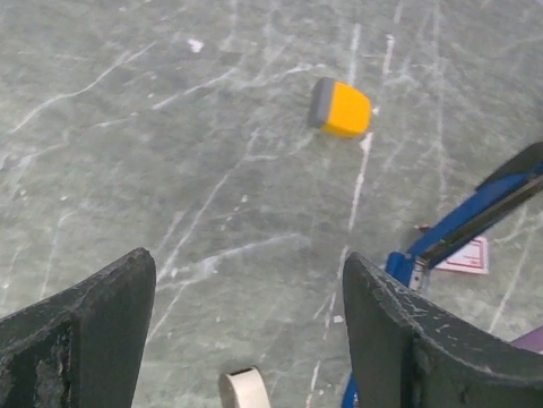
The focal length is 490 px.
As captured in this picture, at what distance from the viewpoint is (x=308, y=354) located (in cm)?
39.6

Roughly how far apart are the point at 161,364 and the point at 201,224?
107 mm

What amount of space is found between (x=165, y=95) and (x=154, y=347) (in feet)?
0.64

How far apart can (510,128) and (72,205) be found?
45.9cm

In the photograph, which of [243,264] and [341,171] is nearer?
[243,264]

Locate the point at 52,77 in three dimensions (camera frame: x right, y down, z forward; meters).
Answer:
(-0.162, -0.094, 0.359)

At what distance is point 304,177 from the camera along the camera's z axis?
42.7 cm

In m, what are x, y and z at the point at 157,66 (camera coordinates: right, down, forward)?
(-0.092, -0.111, 0.394)

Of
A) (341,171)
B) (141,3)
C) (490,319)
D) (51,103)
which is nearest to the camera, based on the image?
(51,103)

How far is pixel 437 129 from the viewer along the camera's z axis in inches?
19.63

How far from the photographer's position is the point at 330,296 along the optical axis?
1.360 feet

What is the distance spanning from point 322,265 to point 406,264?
0.07 metres

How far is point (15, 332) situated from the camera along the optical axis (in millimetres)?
83

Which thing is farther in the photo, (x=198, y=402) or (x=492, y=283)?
(x=492, y=283)

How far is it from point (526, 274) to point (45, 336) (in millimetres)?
527

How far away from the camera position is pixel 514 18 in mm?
581

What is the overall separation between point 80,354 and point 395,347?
58 millimetres

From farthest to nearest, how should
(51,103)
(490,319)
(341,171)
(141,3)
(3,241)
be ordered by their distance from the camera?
(490,319)
(341,171)
(141,3)
(51,103)
(3,241)

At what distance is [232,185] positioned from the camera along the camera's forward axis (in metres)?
0.40

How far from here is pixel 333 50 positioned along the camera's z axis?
0.47m

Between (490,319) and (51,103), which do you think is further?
(490,319)

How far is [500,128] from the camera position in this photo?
0.54m

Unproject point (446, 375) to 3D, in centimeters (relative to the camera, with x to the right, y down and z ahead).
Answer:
(2.4, 2.3, 6.6)
